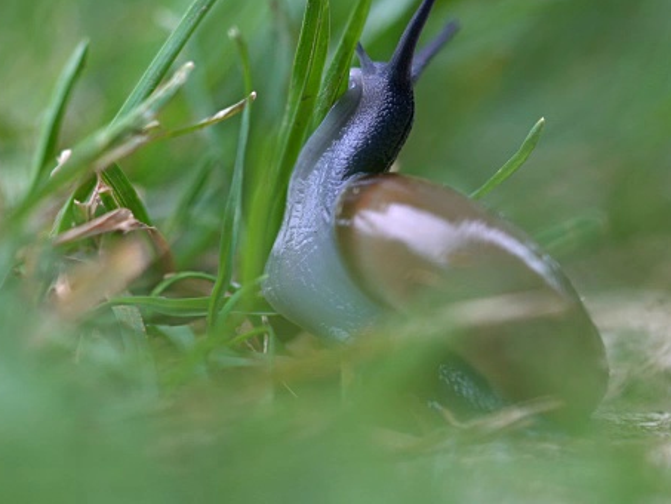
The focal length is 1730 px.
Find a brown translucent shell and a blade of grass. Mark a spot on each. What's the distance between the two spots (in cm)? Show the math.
Brown translucent shell: pixel (473, 286), depth ≈ 6.2 cm
Blade of grass: pixel (234, 193), depth ≈ 6.6 cm
Offset across the image ≈ 1.0 cm
Depth offset = 6.6 − 6.2 = 0.4 cm
Distance = √(offset across the image² + depth offset²) = √(1.0² + 0.4²) = 1.1 cm
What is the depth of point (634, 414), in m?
0.061
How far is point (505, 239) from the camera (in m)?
0.063
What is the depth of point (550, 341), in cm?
6.1
